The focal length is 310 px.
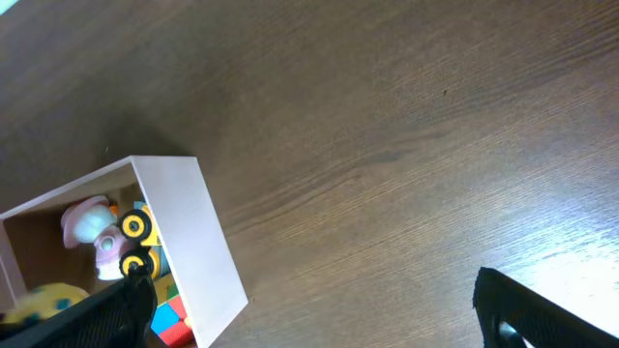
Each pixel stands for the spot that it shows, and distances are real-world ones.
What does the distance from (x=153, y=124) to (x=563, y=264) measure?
0.471 m

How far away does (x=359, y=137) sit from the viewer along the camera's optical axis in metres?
0.336

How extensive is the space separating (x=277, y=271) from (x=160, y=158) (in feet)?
0.582

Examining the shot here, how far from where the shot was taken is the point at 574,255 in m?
0.295

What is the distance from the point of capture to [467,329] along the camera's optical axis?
31.7cm

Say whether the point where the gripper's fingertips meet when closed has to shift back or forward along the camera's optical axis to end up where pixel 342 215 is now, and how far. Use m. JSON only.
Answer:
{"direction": "forward", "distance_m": 0.247}

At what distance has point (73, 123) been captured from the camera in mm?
417

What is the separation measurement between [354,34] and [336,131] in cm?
10.6

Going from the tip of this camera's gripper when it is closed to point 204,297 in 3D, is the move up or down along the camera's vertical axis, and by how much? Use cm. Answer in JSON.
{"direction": "down", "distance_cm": 8.7}

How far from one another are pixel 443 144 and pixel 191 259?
27.7 centimetres

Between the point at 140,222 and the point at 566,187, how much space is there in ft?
1.384

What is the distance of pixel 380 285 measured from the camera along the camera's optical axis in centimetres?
33.5

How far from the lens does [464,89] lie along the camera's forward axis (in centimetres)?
31.3

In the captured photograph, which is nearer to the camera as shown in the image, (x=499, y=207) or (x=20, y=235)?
(x=499, y=207)

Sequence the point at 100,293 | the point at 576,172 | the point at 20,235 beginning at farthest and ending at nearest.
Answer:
the point at 20,235, the point at 576,172, the point at 100,293

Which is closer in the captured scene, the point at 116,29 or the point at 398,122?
the point at 398,122

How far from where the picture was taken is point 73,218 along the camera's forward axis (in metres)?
0.353

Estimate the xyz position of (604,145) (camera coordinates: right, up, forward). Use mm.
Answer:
(276, 25, 288)

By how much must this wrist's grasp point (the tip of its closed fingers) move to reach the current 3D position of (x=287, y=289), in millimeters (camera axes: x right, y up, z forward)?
(-21, -99, 263)

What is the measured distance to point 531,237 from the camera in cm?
30.3

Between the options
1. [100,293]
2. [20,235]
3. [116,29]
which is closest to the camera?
[100,293]

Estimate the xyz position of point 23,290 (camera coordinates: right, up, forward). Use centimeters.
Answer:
(-29.6, -12.3, 32.6)

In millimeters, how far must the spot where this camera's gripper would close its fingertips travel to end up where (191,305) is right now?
232

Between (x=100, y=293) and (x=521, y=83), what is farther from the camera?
(x=521, y=83)

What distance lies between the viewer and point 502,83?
305mm

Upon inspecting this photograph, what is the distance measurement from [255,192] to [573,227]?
0.321m

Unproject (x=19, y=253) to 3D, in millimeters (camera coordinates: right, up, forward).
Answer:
(-306, -87, 332)
